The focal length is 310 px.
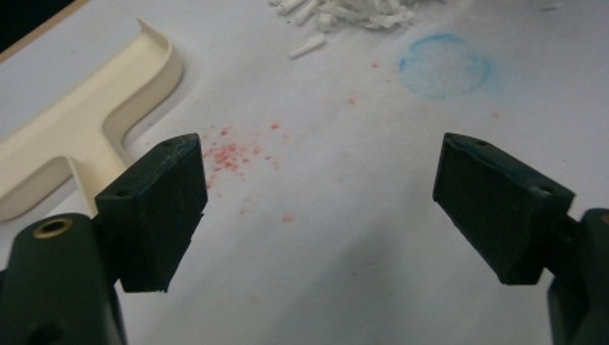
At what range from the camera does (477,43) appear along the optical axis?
6.71 inches

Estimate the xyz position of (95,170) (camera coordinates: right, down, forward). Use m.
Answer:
(-0.132, -0.002, 0.195)

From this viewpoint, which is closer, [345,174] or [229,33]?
[345,174]

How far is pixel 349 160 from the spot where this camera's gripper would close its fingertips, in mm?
51

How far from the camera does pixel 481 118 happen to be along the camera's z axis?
0.483 feet

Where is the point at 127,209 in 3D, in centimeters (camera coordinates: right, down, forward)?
(-4.0, 0.8, 7.0)

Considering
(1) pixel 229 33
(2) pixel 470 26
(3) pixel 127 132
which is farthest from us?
(1) pixel 229 33

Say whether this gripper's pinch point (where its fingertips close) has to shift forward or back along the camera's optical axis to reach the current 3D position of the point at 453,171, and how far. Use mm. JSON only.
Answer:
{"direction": "back", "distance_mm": 31}

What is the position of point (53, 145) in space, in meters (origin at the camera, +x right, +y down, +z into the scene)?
(-0.184, -0.020, 0.227)

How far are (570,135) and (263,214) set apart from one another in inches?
5.53

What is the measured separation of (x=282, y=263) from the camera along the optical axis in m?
0.138

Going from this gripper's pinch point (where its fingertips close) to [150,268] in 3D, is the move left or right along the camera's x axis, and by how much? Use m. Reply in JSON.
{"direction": "left", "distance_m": 0.043}

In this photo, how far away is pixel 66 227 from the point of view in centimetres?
7.0

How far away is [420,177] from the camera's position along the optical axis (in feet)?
0.462

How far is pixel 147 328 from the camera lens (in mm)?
139

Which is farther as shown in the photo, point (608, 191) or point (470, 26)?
point (470, 26)

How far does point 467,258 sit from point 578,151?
0.066 meters

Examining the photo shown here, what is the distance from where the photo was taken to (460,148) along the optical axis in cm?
7.5

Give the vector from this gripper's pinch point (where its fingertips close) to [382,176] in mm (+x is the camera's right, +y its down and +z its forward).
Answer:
(32, 6, 39)

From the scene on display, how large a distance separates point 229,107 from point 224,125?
0.049ft

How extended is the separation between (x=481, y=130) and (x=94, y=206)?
19.4 centimetres

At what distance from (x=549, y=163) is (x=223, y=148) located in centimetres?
15.9

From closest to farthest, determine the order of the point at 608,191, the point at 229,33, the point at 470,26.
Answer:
1. the point at 608,191
2. the point at 470,26
3. the point at 229,33

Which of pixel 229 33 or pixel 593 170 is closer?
pixel 593 170

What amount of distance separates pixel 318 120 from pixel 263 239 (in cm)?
7.2

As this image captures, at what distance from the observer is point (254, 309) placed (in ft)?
0.430

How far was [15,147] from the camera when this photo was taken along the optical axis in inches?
9.43
